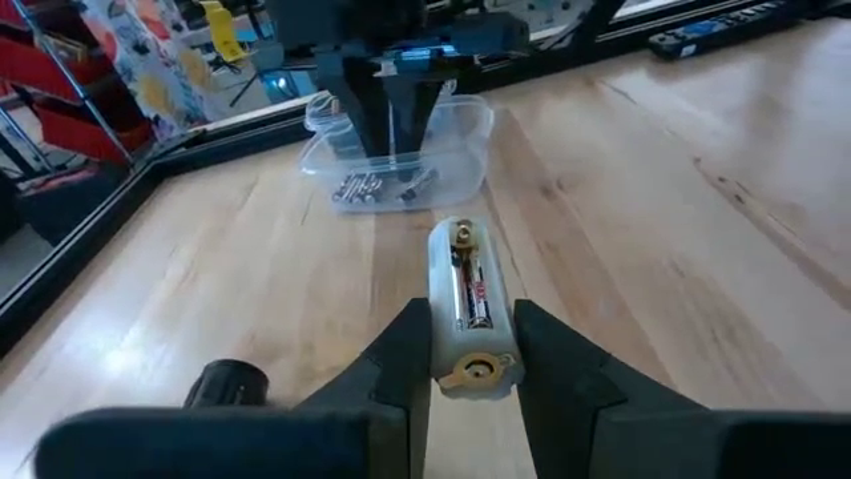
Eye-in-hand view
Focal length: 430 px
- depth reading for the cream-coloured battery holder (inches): 4
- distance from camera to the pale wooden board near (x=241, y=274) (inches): 12
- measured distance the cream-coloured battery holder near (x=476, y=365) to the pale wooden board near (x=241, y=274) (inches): 11
